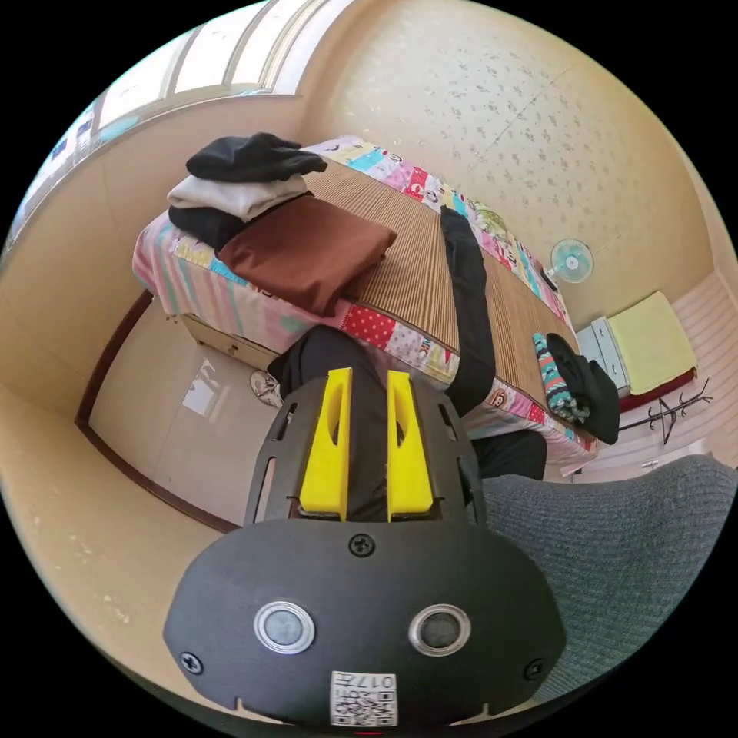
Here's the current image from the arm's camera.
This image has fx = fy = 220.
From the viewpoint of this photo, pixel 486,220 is 122.2cm away.
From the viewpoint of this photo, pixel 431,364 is 56.0cm away.
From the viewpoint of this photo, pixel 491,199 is 127.8cm away.
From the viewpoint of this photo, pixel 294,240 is 43.3cm away.
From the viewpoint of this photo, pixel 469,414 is 69.3cm away.
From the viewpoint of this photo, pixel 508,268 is 108.9cm away.
